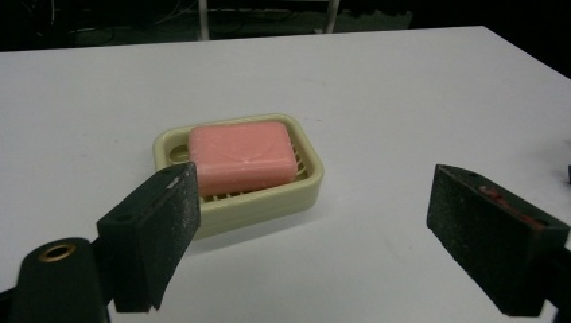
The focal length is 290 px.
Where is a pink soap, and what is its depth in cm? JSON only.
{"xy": [243, 158], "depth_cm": 20.7}
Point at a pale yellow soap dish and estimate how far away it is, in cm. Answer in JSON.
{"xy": [232, 211], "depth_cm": 20.3}
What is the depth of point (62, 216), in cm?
20.7
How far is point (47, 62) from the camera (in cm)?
31.8
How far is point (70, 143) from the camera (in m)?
0.25
